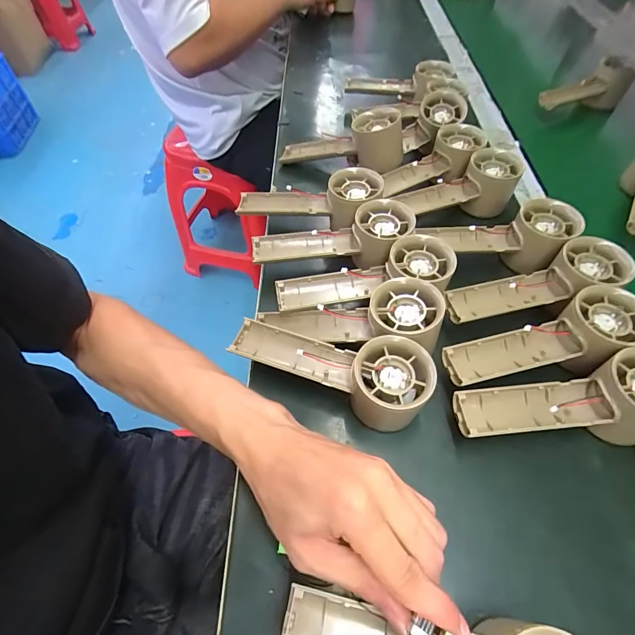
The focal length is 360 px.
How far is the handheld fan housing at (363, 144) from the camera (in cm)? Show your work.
Opposite edges: (279, 157), (403, 157)
True size ≈ 15.5 cm
Size in pixels = 403 - 279 = 124 px
Depth = focal length × true size / size in pixels = 360 × 15.5 / 124 = 45.0 cm
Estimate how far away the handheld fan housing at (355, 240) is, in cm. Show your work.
Opposite edges: (254, 262), (411, 211)
True size ≈ 16.5 cm
Size in pixels = √((411 - 254)² + (262 - 211)²) = 165 px
Depth = focal length × true size / size in pixels = 360 × 16.5 / 165 = 36.0 cm
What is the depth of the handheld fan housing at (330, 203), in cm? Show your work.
Opposite edges: (238, 214), (383, 179)
True size ≈ 16.2 cm
Size in pixels = √((383 - 238)² + (214 - 179)²) = 149 px
Depth = focal length × true size / size in pixels = 360 × 16.2 / 149 = 39.1 cm
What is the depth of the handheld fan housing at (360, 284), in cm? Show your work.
Opposite edges: (274, 284), (456, 258)
True size ≈ 16.6 cm
Size in pixels = √((456 - 274)² + (284 - 258)²) = 184 px
Depth = focal length × true size / size in pixels = 360 × 16.6 / 184 = 32.5 cm
